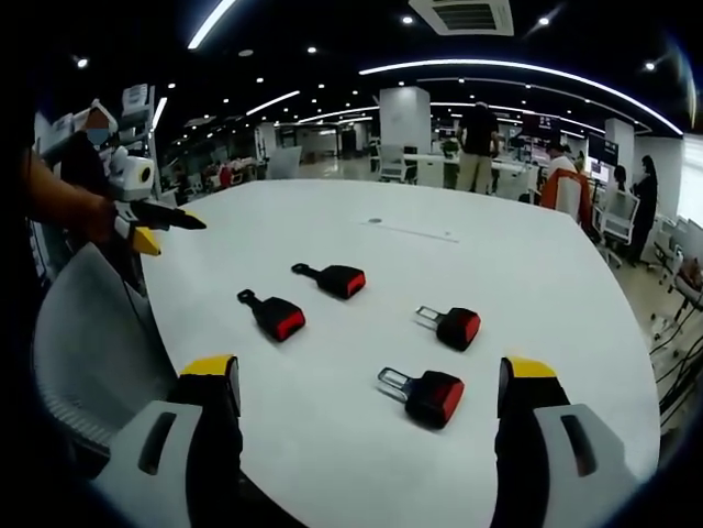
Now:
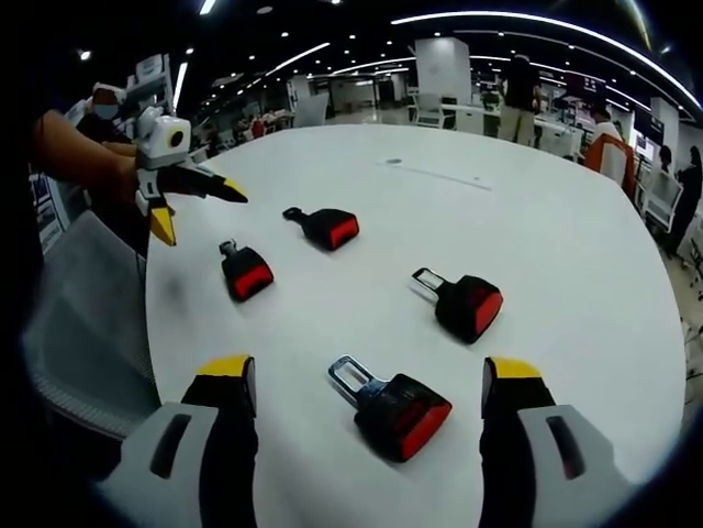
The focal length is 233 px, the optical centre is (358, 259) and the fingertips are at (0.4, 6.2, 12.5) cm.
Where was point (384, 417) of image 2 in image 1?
[427, 396]
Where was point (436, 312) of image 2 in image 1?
[437, 334]
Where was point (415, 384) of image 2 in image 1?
[440, 374]
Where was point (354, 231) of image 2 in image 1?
[362, 283]
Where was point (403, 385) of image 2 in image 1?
[432, 377]
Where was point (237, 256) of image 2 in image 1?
[268, 304]
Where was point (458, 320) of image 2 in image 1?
[454, 337]
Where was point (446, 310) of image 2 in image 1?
[444, 332]
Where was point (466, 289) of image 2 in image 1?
[455, 317]
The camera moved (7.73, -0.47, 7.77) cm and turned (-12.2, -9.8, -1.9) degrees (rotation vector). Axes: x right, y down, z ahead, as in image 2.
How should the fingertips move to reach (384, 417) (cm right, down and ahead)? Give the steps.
In image 1: (427, 396)
Lens distortion: too large to triangulate
Depth by eye ≈ 11.5 cm
Right of the camera ≈ 1.5 cm
Down from the camera ≈ 9.4 cm
Offset = (right, down, depth) - fingertips = (1.5, 9.4, 11.5) - (0.4, 6.2, 12.5) = (1.1, 3.2, -1.0) cm
Would closing now pinch that exact spot? no
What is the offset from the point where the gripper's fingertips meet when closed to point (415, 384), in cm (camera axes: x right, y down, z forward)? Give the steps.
In image 1: (440, 374)
Lens distortion: too large to triangulate
Depth by eye ≈ 13.1 cm
Right of the camera ≈ 3.6 cm
Down from the camera ≈ 8.0 cm
Offset = (right, down, depth) - fingertips = (3.6, 8.0, 13.1) - (0.4, 6.2, 12.5) = (3.2, 1.8, 0.6) cm
Would closing now pinch that exact spot? no
